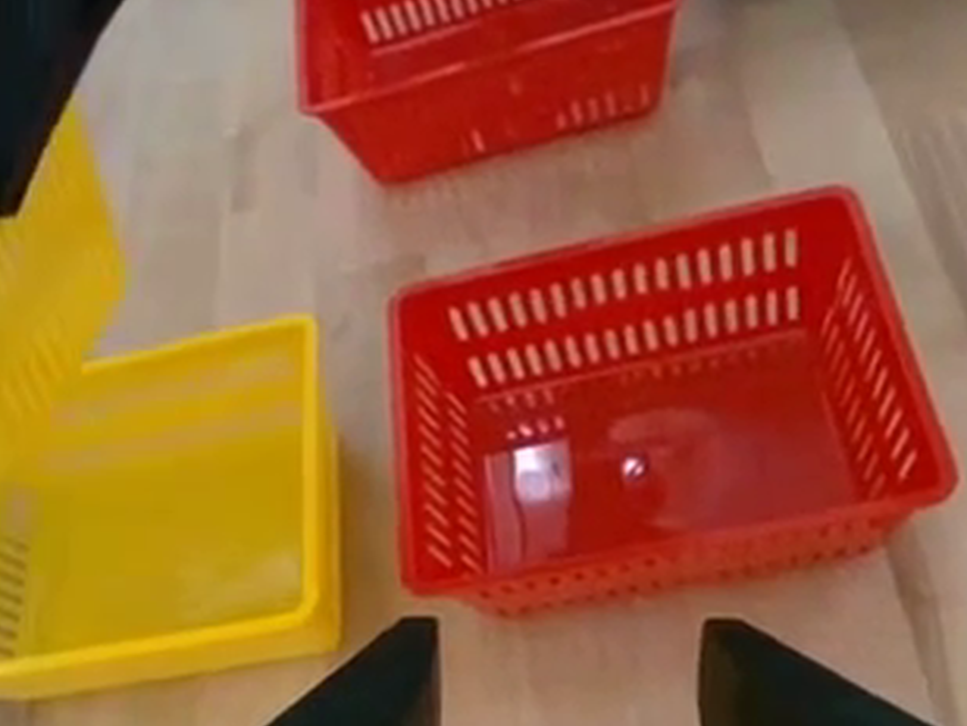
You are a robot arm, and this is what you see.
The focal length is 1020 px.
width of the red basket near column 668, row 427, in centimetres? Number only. 15
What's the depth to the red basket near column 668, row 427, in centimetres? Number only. 35
